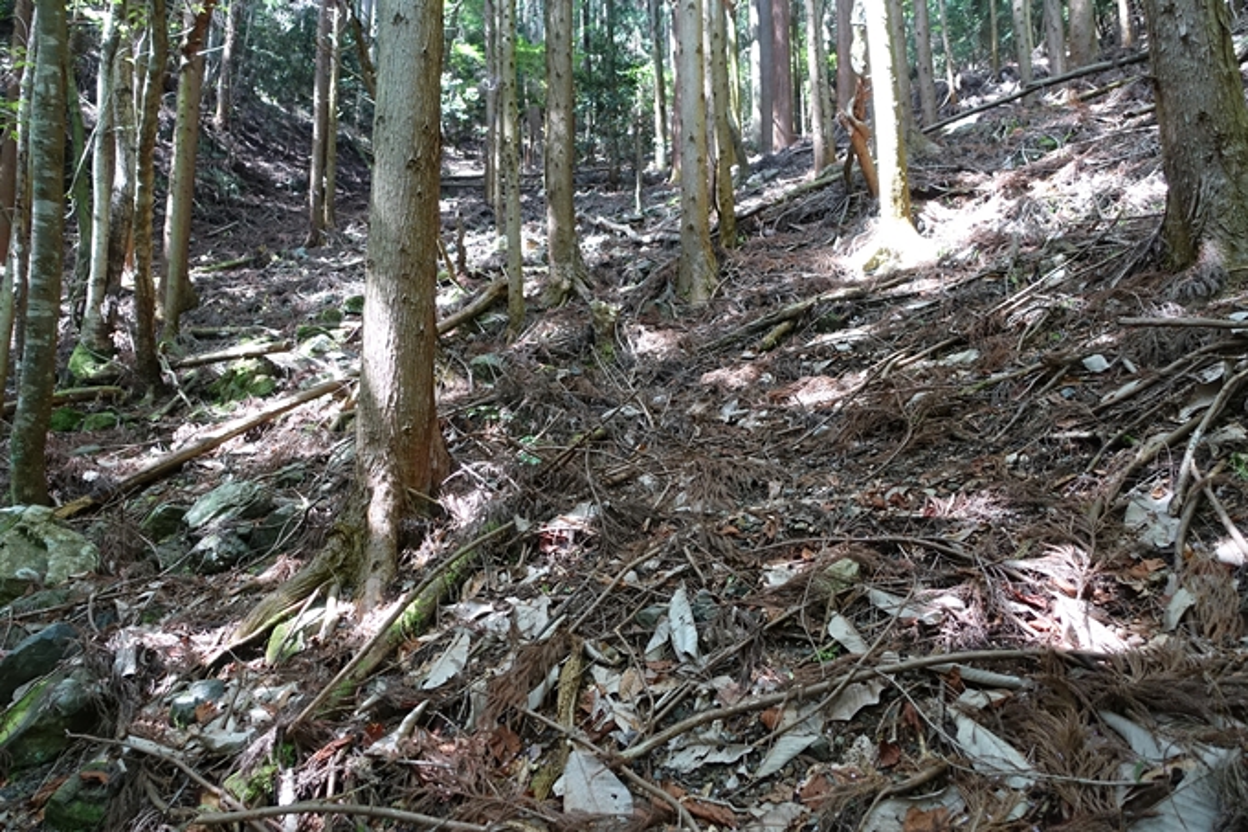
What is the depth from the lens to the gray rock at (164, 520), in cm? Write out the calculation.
Edge pixels: (140, 531), (188, 507)
Real size across the line of sight ≈ 37.6 cm
Size in pixels = √((188 - 140)² + (531 - 507)²) = 54 px
Focal length ≈ 750 px
Distance = focal length × real size / size in pixels = 750 × 37.6 / 54 = 522.2 cm
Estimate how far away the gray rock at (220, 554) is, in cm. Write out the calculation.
Edge pixels: (191, 551), (250, 551)
Real size across the line of sight ≈ 37.3 cm
Size in pixels = 250 - 191 = 59 px
Distance = focal length × real size / size in pixels = 750 × 37.3 / 59 = 474.2 cm
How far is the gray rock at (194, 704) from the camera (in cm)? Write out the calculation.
Edge pixels: (172, 723), (222, 680)
Real size across the line of sight ≈ 29.5 cm
Size in pixels = √((222 - 172)² + (723 - 680)²) = 66 px
Distance = focal length × real size / size in pixels = 750 × 29.5 / 66 = 335.2 cm
